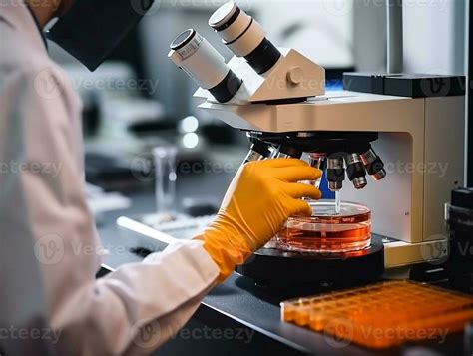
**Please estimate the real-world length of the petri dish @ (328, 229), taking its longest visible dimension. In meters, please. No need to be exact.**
0.1

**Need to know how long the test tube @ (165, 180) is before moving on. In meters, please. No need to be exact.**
0.1

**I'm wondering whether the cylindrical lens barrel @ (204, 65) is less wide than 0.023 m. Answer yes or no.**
No.

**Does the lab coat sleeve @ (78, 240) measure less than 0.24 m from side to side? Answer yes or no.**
Yes.

